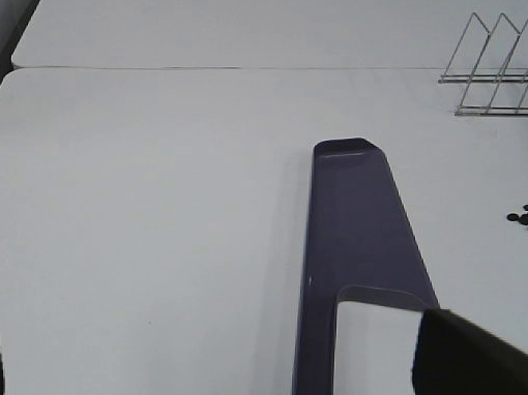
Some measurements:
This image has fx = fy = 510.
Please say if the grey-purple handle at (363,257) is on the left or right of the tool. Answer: right
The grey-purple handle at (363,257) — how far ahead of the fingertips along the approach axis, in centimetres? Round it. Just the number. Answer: 32
